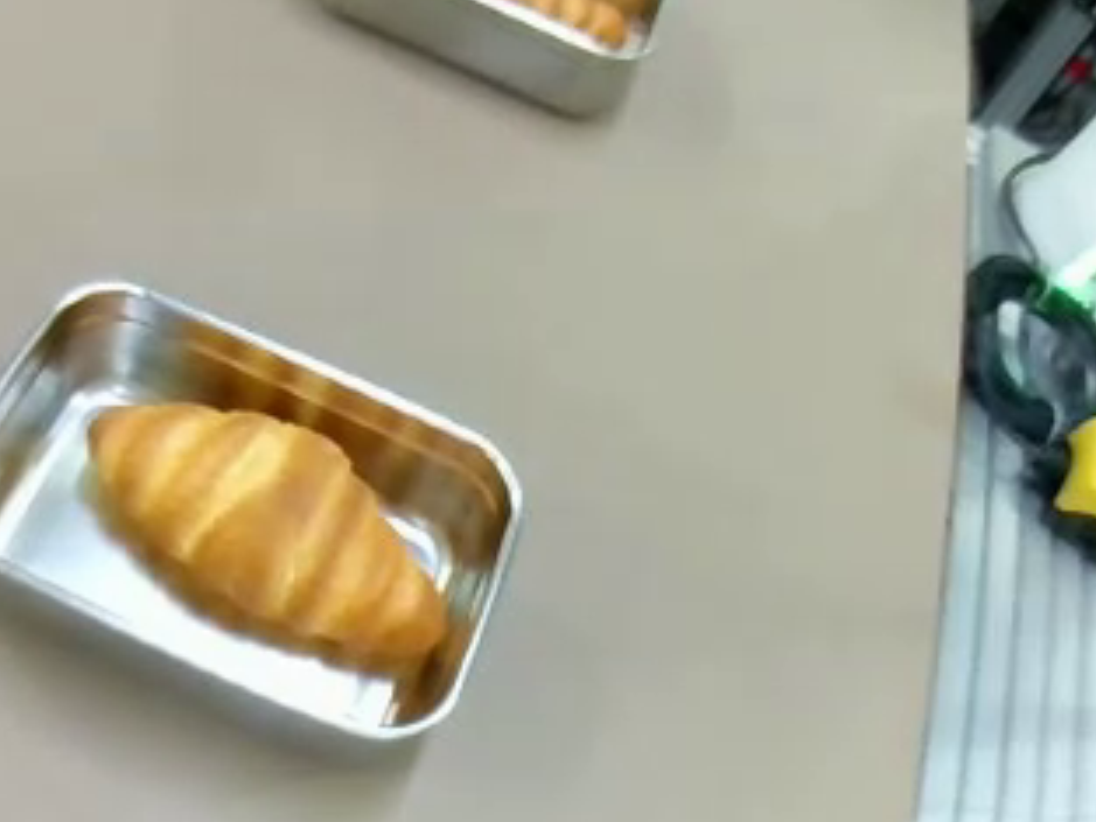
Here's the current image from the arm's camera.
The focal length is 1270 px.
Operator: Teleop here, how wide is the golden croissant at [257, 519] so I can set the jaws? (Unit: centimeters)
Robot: 7.4 cm
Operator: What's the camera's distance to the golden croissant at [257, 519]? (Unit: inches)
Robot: 17.2 in from the camera.
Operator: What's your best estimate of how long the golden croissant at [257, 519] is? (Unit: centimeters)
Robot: I'd say 13.0 cm.
